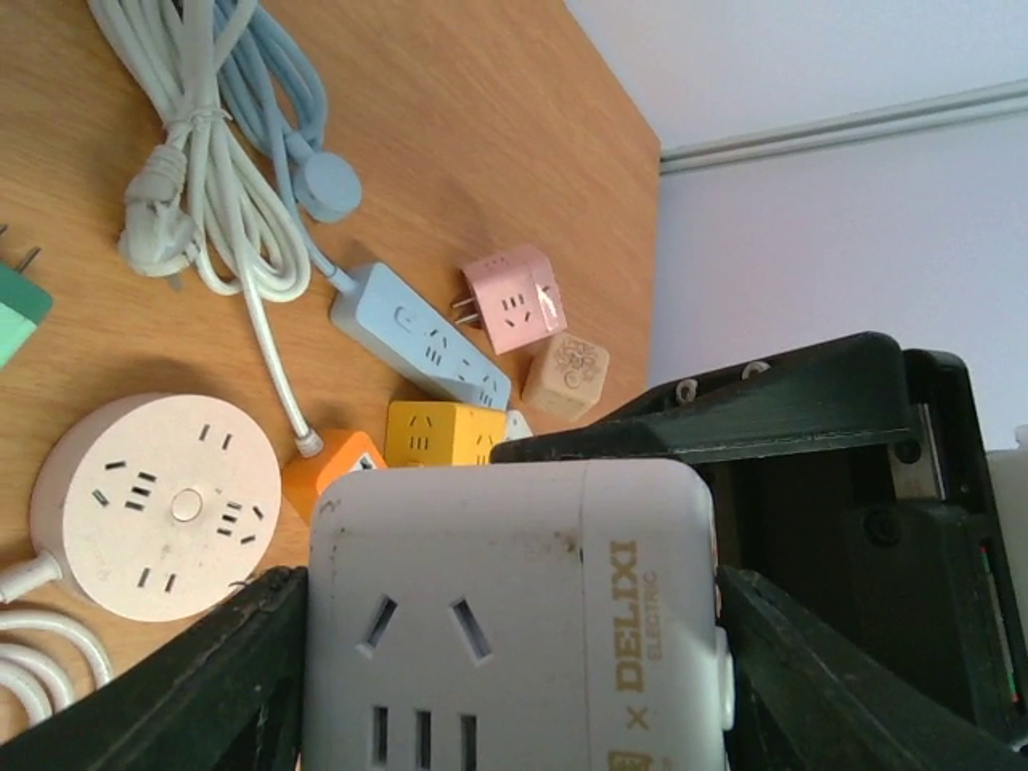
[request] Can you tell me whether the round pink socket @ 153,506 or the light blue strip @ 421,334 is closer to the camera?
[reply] round pink socket
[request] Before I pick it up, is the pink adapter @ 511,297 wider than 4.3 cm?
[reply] yes
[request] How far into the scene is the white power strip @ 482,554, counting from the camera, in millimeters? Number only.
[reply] 80
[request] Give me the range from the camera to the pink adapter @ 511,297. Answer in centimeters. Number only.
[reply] 45.7
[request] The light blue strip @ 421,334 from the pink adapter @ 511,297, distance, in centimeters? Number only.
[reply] 7.7
